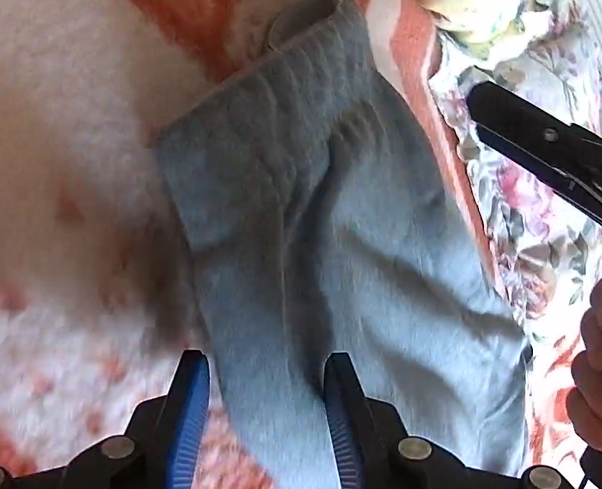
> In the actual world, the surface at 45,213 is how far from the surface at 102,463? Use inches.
2.5 in.
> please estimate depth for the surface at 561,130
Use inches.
5.9 in.
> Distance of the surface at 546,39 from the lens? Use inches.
14.9 in.
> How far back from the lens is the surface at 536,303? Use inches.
18.0 in.
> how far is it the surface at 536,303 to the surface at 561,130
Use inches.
14.5 in.
